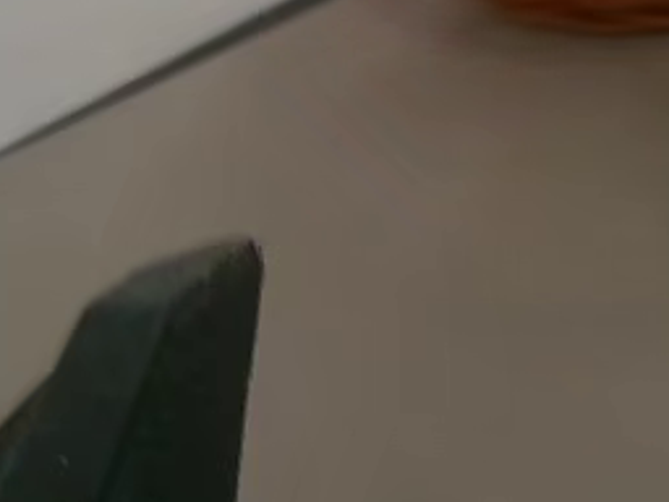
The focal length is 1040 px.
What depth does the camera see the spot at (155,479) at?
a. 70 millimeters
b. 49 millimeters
a.

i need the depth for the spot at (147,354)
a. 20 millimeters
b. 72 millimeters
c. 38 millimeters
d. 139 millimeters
b.

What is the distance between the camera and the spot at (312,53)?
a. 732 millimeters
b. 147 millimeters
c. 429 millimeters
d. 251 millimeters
c.

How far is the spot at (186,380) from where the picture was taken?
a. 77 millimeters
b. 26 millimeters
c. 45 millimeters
a.

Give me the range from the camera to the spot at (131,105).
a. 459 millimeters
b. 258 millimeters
a.

